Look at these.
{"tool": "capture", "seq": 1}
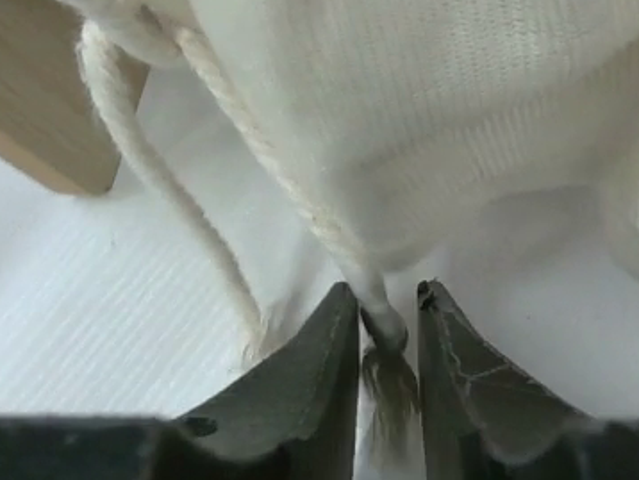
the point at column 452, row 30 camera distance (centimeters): 7.3
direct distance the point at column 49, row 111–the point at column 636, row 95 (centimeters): 13.5
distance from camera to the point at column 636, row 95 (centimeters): 8.6
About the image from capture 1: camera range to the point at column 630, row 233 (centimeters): 9.4
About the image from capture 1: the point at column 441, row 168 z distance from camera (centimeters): 9.6
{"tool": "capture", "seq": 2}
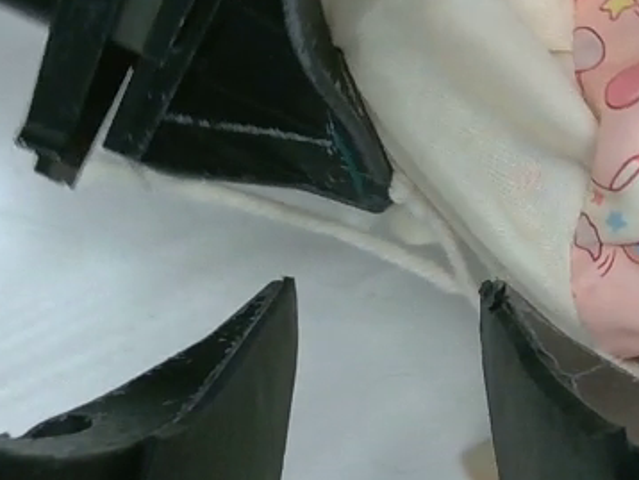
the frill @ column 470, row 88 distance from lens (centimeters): 16.2
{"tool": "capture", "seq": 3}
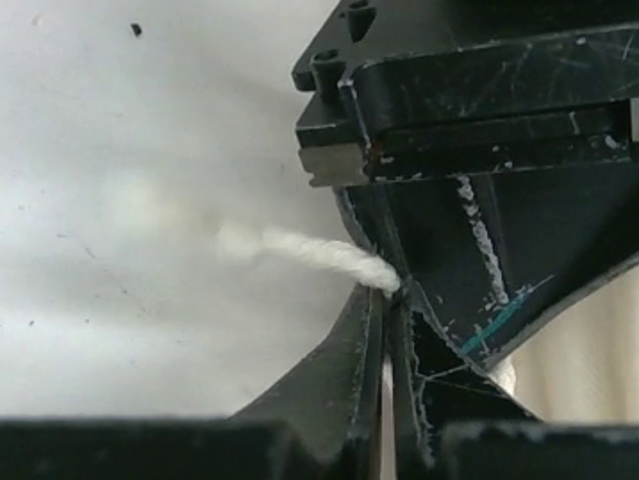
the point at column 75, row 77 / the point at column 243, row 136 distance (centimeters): 5.2
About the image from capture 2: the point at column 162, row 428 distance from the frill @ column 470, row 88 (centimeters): 11.5
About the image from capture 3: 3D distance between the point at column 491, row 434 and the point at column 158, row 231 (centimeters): 17.6
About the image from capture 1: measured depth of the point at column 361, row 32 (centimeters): 7.5
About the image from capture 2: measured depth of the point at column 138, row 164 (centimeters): 19.1
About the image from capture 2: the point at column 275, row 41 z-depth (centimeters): 15.6
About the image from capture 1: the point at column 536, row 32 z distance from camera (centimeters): 7.1
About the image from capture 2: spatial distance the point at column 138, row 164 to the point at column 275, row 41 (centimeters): 5.7
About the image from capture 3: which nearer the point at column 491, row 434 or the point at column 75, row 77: point at column 491, row 434
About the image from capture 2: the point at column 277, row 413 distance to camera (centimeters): 12.0
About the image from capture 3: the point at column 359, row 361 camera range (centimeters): 9.8
